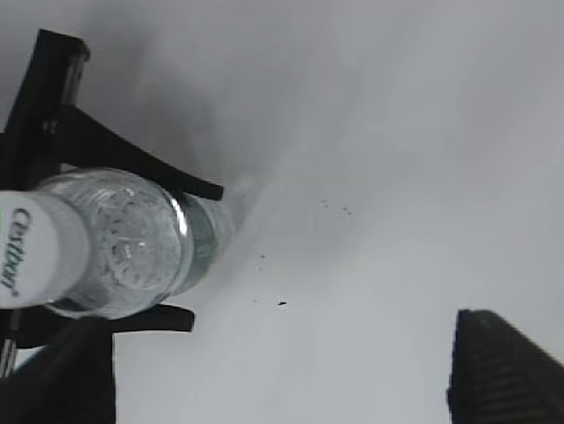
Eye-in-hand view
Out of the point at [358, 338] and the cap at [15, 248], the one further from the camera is the point at [358, 338].
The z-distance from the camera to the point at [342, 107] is 0.33 m.
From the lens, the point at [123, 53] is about 0.34 m away.
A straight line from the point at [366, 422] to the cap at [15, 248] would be 0.23 m long.
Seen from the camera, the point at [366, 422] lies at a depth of 0.34 m.
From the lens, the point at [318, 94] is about 0.33 m away.
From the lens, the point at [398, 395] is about 0.33 m away.
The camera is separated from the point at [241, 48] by 0.34 m.
